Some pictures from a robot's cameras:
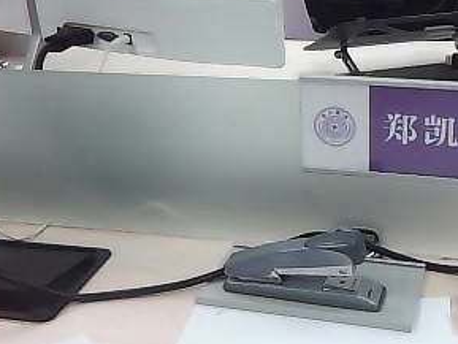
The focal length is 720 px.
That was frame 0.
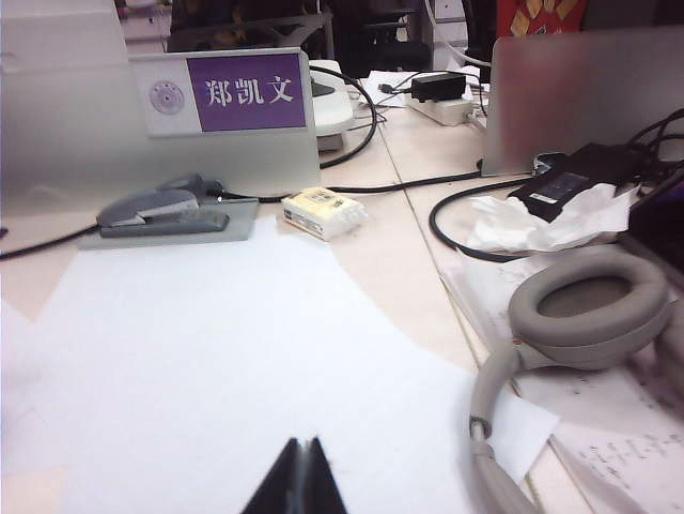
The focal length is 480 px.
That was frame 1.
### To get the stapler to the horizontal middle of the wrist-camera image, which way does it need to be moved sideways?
right

